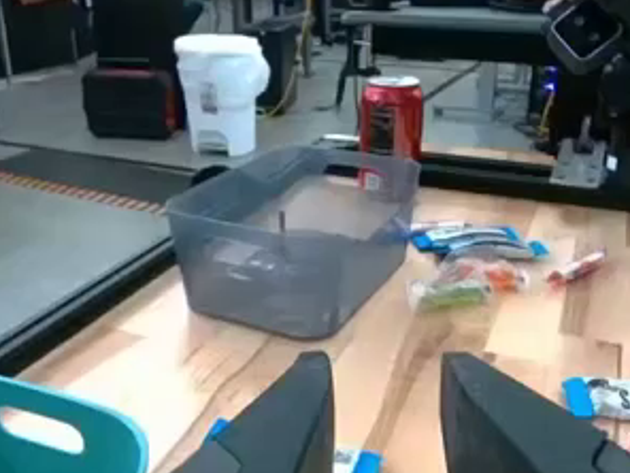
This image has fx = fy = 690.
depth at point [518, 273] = 0.562 m
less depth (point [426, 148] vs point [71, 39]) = Point [426, 148]
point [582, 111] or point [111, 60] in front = Point [582, 111]
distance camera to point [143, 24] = 4.343 m
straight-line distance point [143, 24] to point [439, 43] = 3.613 m
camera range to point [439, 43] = 1.112 m
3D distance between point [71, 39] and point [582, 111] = 5.971 m
